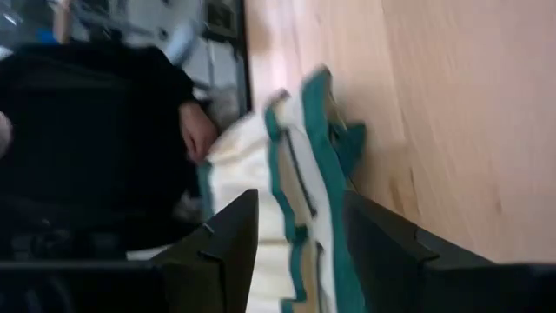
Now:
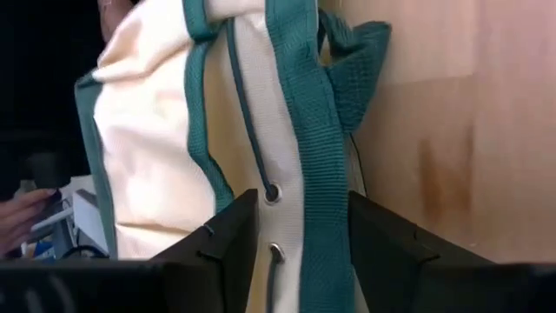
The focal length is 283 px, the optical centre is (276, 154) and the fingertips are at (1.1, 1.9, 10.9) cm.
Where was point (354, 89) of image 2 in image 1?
[347, 155]
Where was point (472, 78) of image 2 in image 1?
[406, 147]
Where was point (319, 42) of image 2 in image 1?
[329, 135]
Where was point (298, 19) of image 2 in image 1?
[319, 127]
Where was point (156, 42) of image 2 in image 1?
[250, 140]
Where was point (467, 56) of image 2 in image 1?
[402, 137]
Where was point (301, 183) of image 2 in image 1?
[328, 204]
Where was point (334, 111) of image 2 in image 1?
[339, 166]
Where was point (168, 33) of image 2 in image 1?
[256, 136]
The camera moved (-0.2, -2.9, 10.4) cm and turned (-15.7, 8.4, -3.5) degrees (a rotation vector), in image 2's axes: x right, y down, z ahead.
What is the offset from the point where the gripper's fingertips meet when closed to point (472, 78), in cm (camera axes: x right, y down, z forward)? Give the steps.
Match in image 1: (406, 147)
Lens distortion: small
With the camera's turn undone = (406, 147) rotated by (15.7, -8.4, 3.5) degrees = (365, 76)
Parallax in x = 365 - 472 = -107 px
Pixels from centre = 365 - 276 = 89 px
Depth = (focal length * move right - pixels from centre * move ahead) / parallax = (283 * (-0.2) - 89 * 10.4) / (-107) = (-56.6 - 925.6) / (-107) = -982.2 / (-107) = 9.2 cm
Right of the camera = (x - centre x) * depth / focal length = (472 - 276) * 9.2 / 283 = 6.4 cm
Down from the camera = (y - centre y) * depth / focal length = (78 - 154) * 9.2 / 283 = -2.5 cm
Offset = (right, down, depth) - fingertips = (6.4, -2.5, 9.2) - (1.1, 1.9, 10.9) = (5.3, -4.4, -1.7) cm
Between the fingers? no
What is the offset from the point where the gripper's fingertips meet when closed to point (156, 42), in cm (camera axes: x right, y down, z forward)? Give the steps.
Match in image 1: (250, 140)
Lens distortion: small
With the camera's turn undone = (250, 140) rotated by (15.7, -8.4, 3.5) degrees = (208, 55)
Parallax in x = 208 - 156 = 52 px
Pixels from centre = 208 - 276 = -68 px
Depth = (focal length * move right - pixels from centre * move ahead) / parallax = (283 * (-0.2) - (-68) * 10.4) / 52 = (-56.6 - (-707.2)) / 52 = 650.6 / 52 = 12.5 cm
Right of the camera = (x - centre x) * depth / focal length = (156 - 276) * 12.5 / 283 = -5.3 cm
Down from the camera = (y - centre y) * depth / focal length = (42 - 154) * 12.5 / 283 = -4.9 cm
Offset = (right, down, depth) - fingertips = (-5.3, -4.9, 12.5) - (1.1, 1.9, 10.9) = (-6.4, -6.8, 1.6) cm
Between the fingers? no
